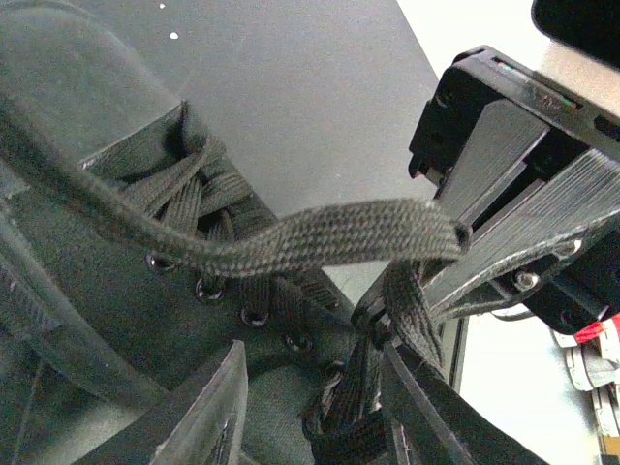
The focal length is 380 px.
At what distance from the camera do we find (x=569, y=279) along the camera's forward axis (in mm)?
136

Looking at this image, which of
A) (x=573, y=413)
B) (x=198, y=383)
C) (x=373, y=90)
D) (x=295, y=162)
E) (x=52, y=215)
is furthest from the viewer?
(x=573, y=413)

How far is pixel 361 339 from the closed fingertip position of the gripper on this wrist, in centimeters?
1.8

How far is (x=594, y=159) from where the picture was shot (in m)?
0.11

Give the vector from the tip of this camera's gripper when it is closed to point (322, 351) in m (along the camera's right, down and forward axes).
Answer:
(0.003, 0.003, 0.022)

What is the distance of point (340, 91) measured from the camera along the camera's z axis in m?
0.33

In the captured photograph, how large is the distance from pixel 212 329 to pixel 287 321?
23mm

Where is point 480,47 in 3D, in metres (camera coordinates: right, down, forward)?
(0.063, -0.070, 0.140)

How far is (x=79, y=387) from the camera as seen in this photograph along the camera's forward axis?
117mm

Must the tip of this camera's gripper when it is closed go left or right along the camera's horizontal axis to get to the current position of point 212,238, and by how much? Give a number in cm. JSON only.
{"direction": "left", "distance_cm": 3.0}

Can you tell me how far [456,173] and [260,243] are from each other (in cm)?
7.6

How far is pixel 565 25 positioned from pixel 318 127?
18.7 cm

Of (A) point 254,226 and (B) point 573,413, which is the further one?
(B) point 573,413

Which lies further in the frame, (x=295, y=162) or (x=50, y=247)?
(x=295, y=162)

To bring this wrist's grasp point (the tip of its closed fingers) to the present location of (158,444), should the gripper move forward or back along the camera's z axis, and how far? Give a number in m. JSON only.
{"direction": "back", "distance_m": 0.041}

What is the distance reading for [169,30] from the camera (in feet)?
0.65

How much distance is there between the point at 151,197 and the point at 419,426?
8.7 centimetres

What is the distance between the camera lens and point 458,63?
0.13 m

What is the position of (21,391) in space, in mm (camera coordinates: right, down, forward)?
(-83, 45, 107)

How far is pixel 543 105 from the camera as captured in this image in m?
0.12

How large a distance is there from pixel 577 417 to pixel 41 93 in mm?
774

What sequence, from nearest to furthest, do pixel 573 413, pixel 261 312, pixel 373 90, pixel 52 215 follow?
1. pixel 52 215
2. pixel 261 312
3. pixel 373 90
4. pixel 573 413

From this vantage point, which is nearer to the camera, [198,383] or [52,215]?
[198,383]

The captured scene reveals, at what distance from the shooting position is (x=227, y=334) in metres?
0.12

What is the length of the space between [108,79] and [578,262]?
0.16m

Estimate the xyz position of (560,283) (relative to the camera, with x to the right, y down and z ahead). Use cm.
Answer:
(9.0, 1.7, 13.6)

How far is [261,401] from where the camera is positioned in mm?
119
